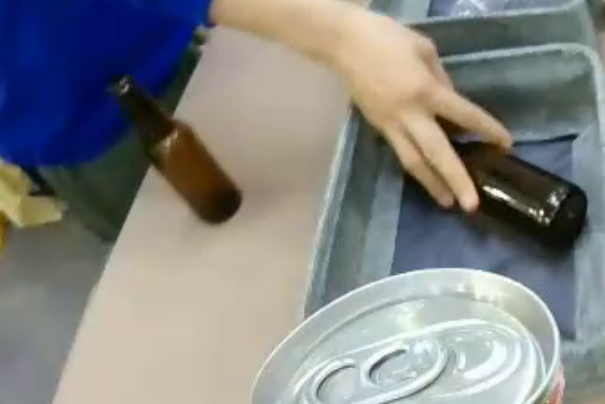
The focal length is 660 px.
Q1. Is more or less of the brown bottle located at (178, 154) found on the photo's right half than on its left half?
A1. Less

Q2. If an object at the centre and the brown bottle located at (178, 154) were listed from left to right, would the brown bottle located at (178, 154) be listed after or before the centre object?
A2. Before

